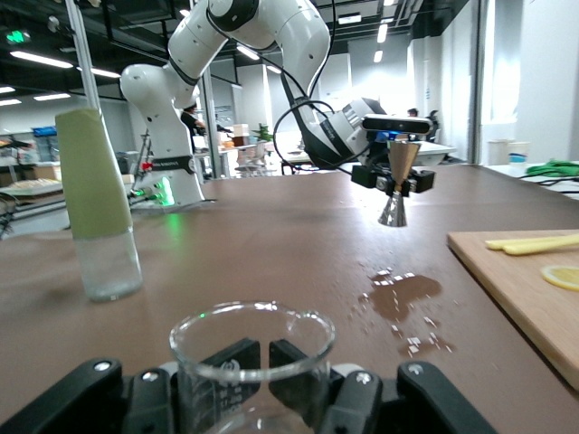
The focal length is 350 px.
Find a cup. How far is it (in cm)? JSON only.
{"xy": [226, 382], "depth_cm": 10.5}
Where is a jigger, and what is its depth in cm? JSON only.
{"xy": [403, 151], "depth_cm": 47.8}
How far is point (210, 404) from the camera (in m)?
0.10
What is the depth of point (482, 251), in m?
0.46
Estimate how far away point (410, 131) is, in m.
0.53
